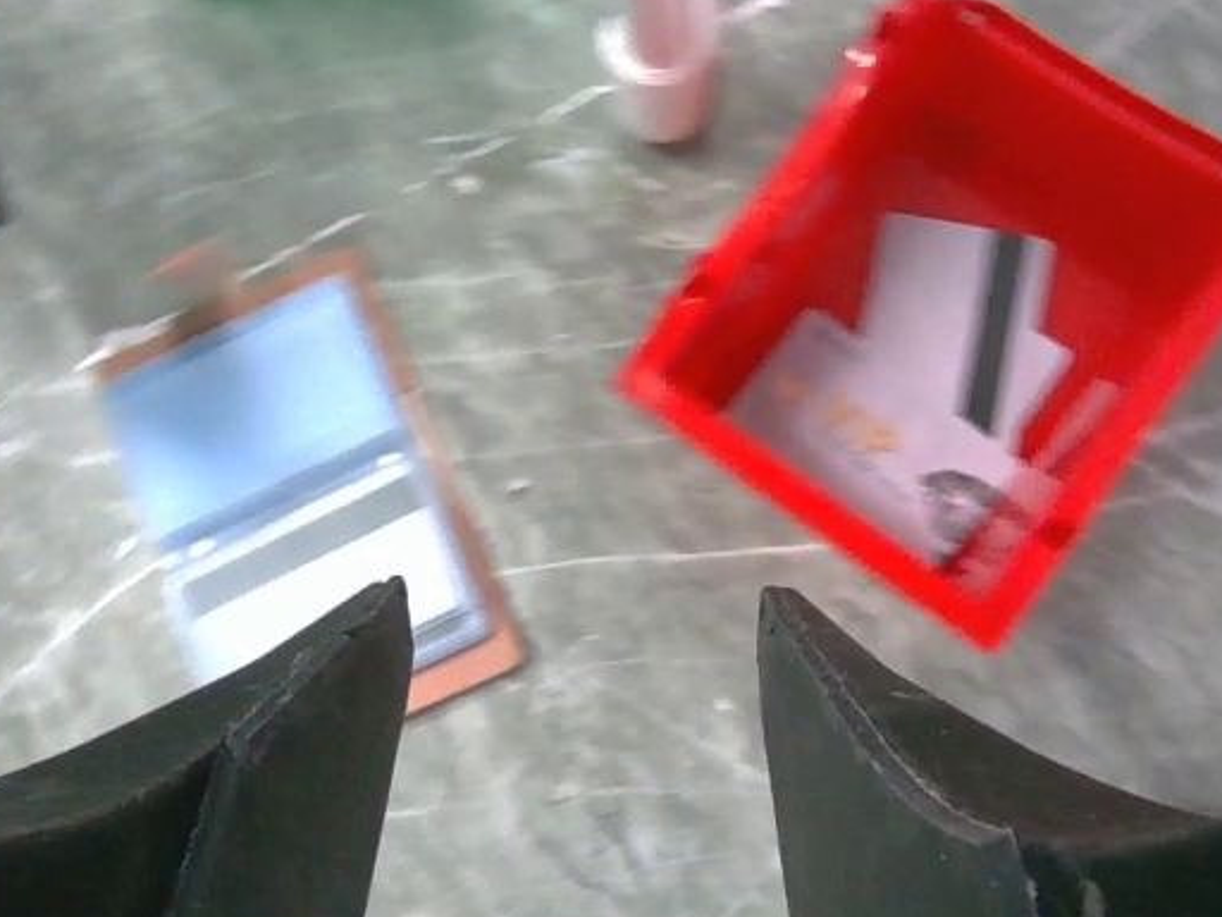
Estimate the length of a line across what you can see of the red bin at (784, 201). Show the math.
Real size: about 11.8 cm
Edges: (776, 163), (1149, 429)
Size in pixels = sqrt((1149 - 776)^2 + (429 - 163)^2) = 458 px
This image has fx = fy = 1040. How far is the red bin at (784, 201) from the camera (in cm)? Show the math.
Depth = focal length * real size / size in pixels = 1040 * 11.8 / 458 = 26.8 cm
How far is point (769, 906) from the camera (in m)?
0.325
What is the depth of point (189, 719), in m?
0.094
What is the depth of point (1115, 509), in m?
0.333
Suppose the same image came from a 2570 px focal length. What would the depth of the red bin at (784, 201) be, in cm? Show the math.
Depth = focal length * real size / size in pixels = 2570 * 11.8 / 458 = 66.2 cm
